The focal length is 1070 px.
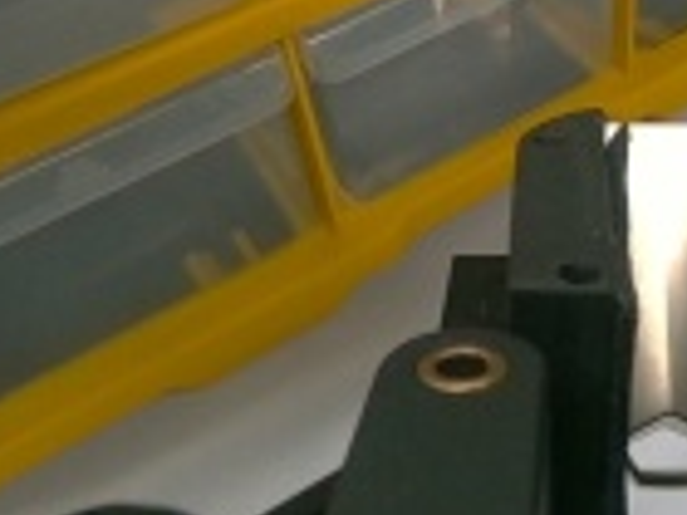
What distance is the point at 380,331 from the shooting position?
0.35m

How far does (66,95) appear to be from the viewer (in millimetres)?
264

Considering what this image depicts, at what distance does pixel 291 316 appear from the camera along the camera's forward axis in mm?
347

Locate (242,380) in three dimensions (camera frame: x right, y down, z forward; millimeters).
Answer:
(-29, 37, 350)

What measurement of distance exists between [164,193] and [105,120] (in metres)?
0.04

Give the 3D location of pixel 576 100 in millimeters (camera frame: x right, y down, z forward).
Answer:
(83, -55, 369)

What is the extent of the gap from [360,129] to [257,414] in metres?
0.09

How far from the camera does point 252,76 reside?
0.28 metres

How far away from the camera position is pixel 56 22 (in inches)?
10.09

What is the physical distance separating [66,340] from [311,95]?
0.325 feet

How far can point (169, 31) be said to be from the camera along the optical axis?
0.27 m

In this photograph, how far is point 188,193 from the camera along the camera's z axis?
1.030 feet

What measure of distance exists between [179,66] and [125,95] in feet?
0.05

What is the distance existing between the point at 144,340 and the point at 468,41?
0.13m

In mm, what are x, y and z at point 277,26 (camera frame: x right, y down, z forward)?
(-16, -60, 279)

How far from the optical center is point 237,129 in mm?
286

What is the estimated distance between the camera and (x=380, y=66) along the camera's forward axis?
31.7 centimetres

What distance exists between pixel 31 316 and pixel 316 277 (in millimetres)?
80
